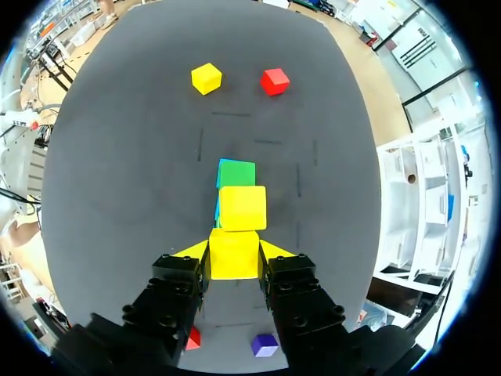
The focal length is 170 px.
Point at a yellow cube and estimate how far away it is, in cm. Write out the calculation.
Position in the image: (243, 204)
Endpoints: (220, 208), (265, 208)
Size in pixels = 265 − 220 = 45 px
Real size ≈ 3.0 cm
Depth = focal length × real size / size in pixels = 170 × 3.0 / 45 = 11.3 cm
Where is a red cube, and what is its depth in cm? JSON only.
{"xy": [275, 81], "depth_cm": 19.7}
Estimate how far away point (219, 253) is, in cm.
10.3
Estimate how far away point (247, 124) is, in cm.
21.1
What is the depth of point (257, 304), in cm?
18.4
